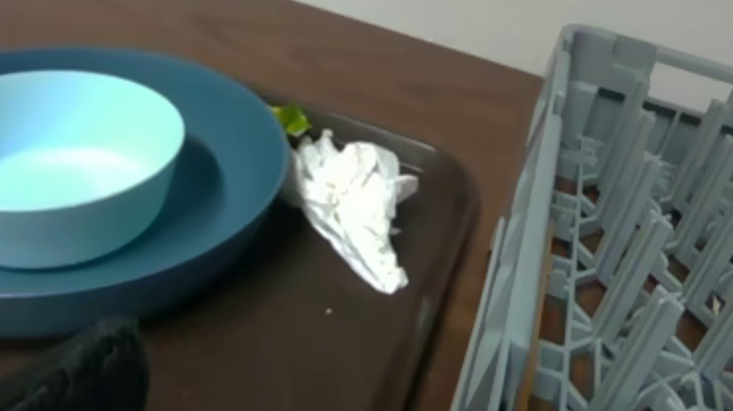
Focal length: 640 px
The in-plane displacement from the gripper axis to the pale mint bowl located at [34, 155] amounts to 224 millimeters to the left and 81 millimeters down.
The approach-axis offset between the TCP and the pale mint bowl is 234 millimeters.
